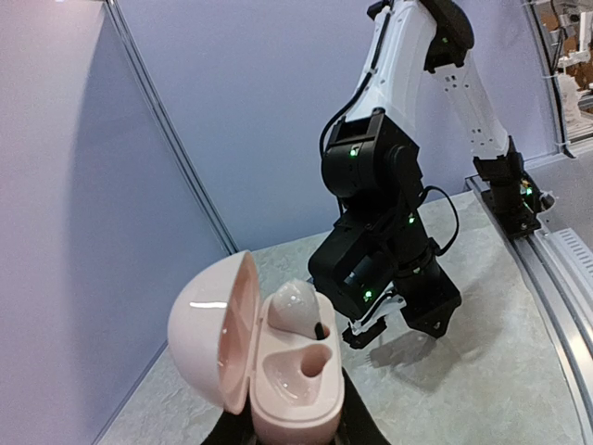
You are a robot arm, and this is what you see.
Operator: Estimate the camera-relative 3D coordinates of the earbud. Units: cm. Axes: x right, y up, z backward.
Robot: [0.0, -2.4, -7.8]
